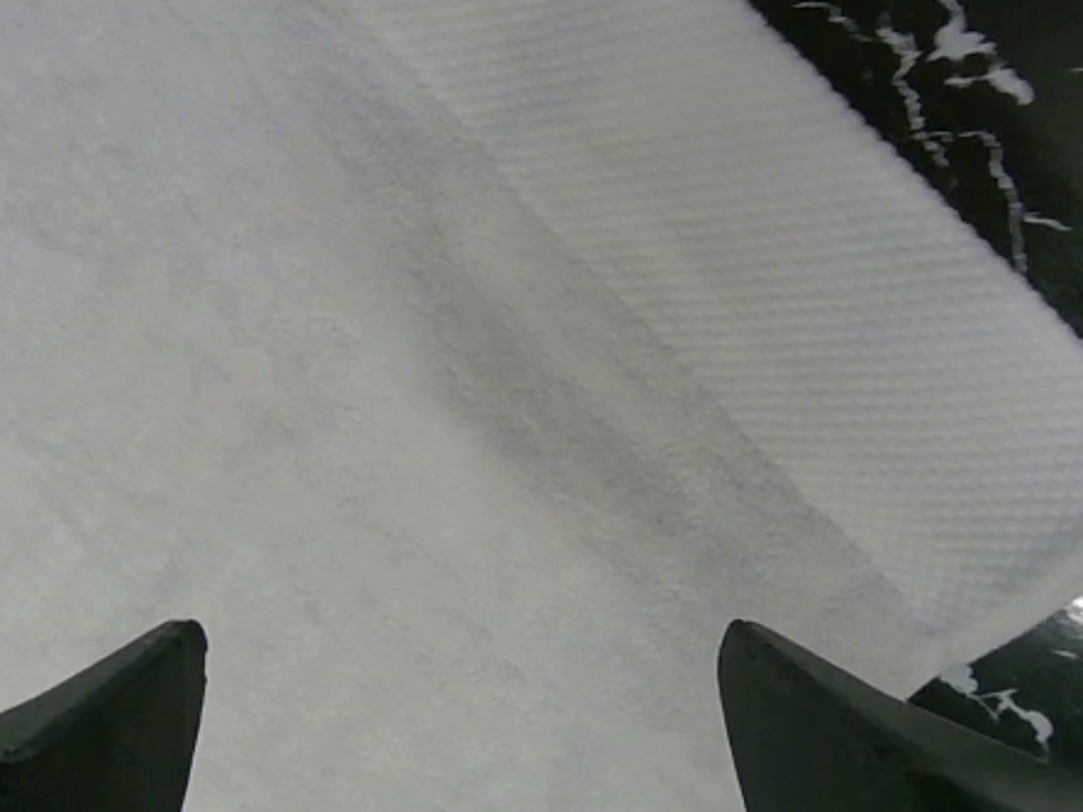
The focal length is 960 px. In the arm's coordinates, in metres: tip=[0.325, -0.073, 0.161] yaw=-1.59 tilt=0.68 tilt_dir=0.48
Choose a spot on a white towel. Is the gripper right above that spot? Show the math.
White towel: at (425, 310)
Where the gripper would land: (647, 455)
Gap right in the image ≈ -0.069 m
Gap up in the image ≈ 0.041 m
Image right, in the arm's axes = (cos(yaw), sin(yaw)) = (cos(-1.59), sin(-1.59)) = (-0.019, -1.000)
Image up, in the arm's axes = (-sin(yaw), cos(yaw)) = (1.000, -0.019)
Move = gap right × image right + gap up × image up = -0.069 × (-0.019, -1.000) + 0.041 × (1.000, -0.019) = (0.042, 0.068) m
Goal = tip + move = (0.325, -0.073) + (0.042, 0.068) = (0.367, -0.005) m
Length of the move = √(0.042² + 0.068²) = 0.080 m
Lined up (within 0.02 m)? 0.080 ≥ 0.02, so no
